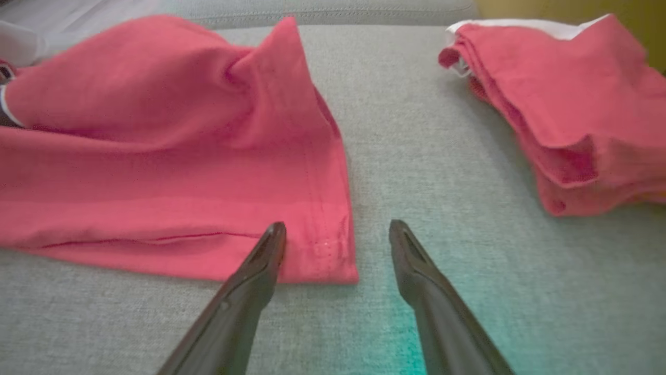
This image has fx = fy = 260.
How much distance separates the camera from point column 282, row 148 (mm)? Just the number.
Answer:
141
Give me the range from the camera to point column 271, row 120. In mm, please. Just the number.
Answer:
132
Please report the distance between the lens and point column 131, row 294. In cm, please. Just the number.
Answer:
10.3
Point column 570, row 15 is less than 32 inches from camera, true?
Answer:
Yes.
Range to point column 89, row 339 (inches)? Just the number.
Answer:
3.7
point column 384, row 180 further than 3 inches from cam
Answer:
Yes.
